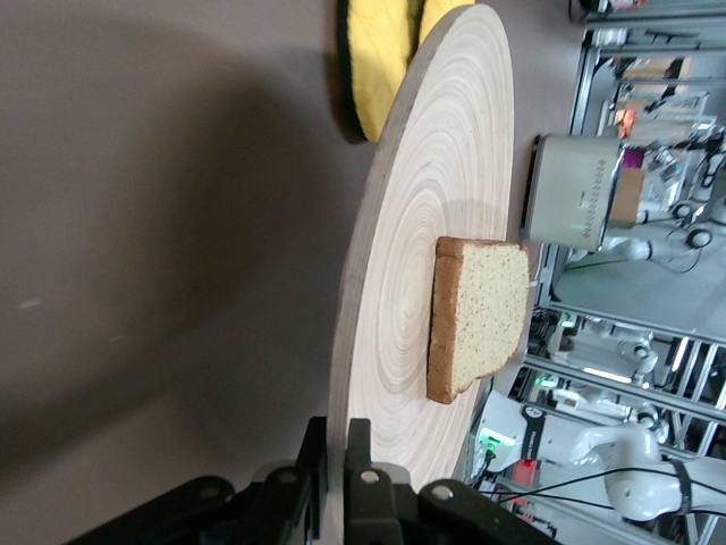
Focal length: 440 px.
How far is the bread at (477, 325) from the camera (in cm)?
29.0
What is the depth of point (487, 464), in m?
1.05
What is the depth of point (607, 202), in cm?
91.0
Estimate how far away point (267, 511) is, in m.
0.10
